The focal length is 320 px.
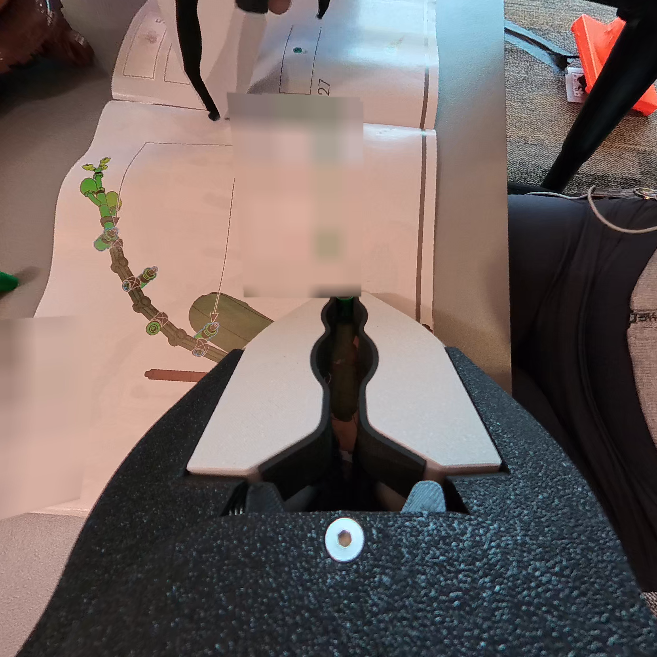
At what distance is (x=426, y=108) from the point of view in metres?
0.170

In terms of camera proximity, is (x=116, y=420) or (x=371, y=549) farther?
(x=116, y=420)

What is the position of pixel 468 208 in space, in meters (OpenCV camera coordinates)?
(0.072, -0.062, 0.155)

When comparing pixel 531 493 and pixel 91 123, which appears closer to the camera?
pixel 531 493

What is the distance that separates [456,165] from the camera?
16.2 cm

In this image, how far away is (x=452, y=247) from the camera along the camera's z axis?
0.151m

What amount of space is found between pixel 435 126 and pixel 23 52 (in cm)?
21.0

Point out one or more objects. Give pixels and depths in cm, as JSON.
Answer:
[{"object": "grey worktop", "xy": [2, 168], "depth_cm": 16.8}, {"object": "carpet", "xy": [541, 122], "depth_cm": 99.2}, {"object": "chair leg", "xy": [622, 74], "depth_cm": 28.1}, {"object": "open instruction booklet", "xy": [170, 201], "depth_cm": 16.0}]

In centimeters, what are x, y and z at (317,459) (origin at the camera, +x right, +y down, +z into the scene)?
(-0.2, 2.9, 7.4)

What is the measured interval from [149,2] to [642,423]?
403 millimetres

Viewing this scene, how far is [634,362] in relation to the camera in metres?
0.195

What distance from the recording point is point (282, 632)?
0.141ft

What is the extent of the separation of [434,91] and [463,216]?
8.1cm

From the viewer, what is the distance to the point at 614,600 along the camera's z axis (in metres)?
0.045

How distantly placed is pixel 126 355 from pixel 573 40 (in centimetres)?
169.5

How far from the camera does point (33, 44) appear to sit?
0.161 metres

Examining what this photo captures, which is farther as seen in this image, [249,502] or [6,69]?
[6,69]

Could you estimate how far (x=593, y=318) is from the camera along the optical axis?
0.229 metres
